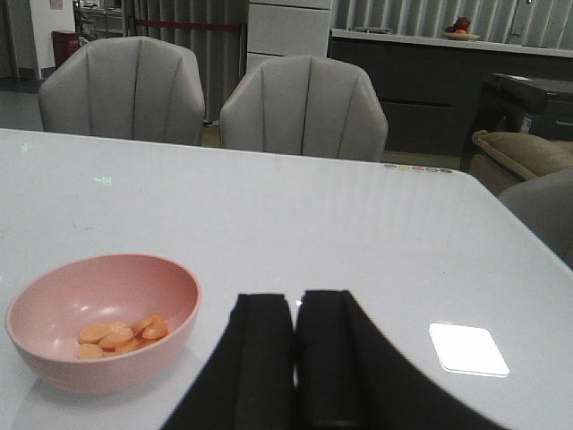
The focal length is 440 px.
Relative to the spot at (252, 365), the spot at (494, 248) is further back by 50 centimeters.
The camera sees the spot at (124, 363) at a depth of 30 centimeters.
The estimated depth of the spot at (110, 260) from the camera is 39 centimeters.
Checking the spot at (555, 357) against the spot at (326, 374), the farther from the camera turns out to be the spot at (555, 357).
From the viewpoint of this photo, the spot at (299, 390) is 9 centimeters away.
